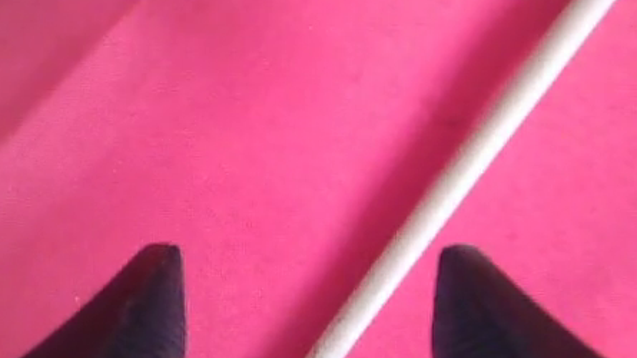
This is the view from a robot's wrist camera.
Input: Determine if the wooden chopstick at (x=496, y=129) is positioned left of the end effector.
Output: no
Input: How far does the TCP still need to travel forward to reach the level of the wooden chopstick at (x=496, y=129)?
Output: 0.043 m more.
